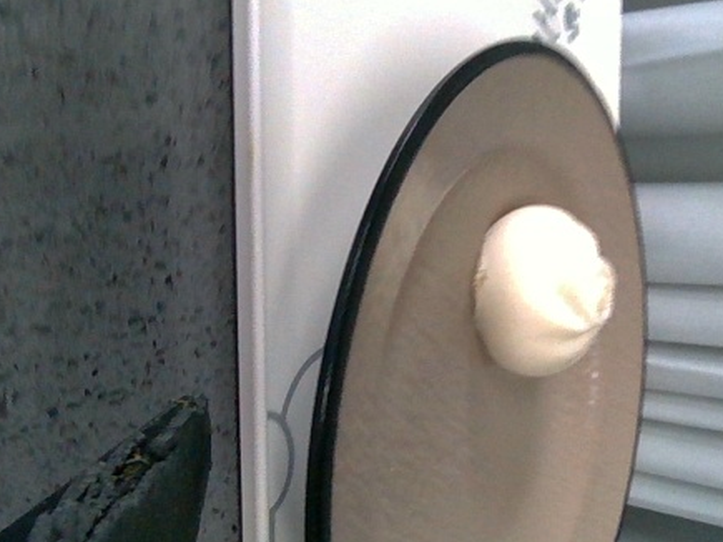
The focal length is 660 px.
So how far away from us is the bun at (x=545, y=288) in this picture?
0.206 m
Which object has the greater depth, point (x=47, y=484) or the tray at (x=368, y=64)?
the tray at (x=368, y=64)
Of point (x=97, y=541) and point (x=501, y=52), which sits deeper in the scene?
point (x=501, y=52)
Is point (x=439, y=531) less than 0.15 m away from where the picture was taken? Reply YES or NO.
NO
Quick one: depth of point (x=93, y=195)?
0.147 m
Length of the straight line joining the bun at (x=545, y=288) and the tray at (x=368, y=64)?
0.092 m
